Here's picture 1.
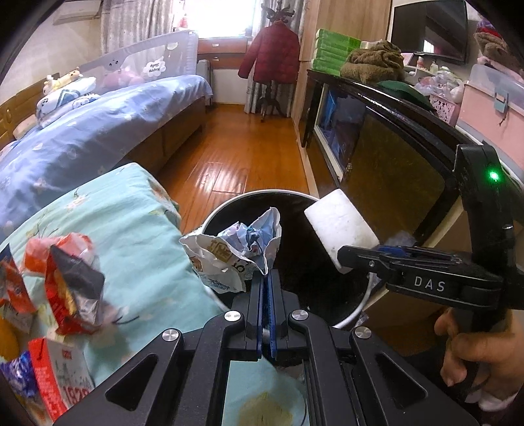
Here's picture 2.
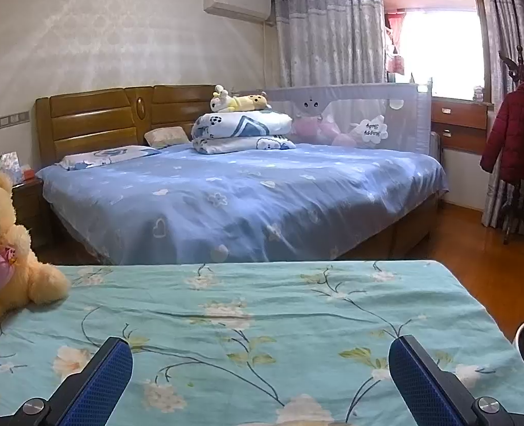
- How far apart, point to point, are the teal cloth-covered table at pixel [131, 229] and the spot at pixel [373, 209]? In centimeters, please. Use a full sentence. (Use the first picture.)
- The real-world distance between the teal cloth-covered table at pixel [131, 229] and the spot at pixel [373, 209] is approximately 48.6 cm.
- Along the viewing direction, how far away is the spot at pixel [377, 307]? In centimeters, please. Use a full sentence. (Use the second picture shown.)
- Seen from the camera, the spot at pixel [377, 307] lies at a depth of 35.6 cm.
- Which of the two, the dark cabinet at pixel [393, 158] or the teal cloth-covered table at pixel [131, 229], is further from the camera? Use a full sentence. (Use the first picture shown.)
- Between the teal cloth-covered table at pixel [131, 229] and the dark cabinet at pixel [393, 158], the one that lies farther from the camera is the dark cabinet.
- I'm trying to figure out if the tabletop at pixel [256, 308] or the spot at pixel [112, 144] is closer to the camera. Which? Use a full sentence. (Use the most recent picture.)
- Checking the tabletop at pixel [256, 308] against the spot at pixel [112, 144], the one with less depth is the tabletop at pixel [256, 308].
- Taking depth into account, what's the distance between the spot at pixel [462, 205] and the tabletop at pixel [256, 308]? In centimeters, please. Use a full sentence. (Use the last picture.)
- The actual distance between the spot at pixel [462, 205] and the tabletop at pixel [256, 308] is close to 259.0 cm.
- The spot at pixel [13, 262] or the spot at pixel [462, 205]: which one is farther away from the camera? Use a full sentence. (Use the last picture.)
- From the camera's viewpoint, the farther of the spot at pixel [13, 262] and the spot at pixel [462, 205] is the spot at pixel [462, 205].
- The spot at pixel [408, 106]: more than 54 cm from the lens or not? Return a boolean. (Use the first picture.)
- False
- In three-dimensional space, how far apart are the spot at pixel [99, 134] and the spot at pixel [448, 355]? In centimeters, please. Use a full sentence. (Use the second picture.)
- Taking depth into account, the spot at pixel [99, 134] and the spot at pixel [448, 355] are 242.1 cm apart.
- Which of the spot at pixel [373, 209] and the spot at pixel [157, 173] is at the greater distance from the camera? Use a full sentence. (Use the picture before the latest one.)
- In terms of distance to the camera, between the spot at pixel [373, 209] and the spot at pixel [157, 173] the larger belongs to the spot at pixel [157, 173].
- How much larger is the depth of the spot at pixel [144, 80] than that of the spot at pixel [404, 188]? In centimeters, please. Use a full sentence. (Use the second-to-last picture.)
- Depth-wise, the spot at pixel [144, 80] exceeds the spot at pixel [404, 188] by 88.0 cm.
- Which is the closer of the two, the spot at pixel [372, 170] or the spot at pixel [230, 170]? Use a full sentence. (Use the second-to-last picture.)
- For the spot at pixel [372, 170] versus the spot at pixel [230, 170], closer to the camera is the spot at pixel [372, 170].
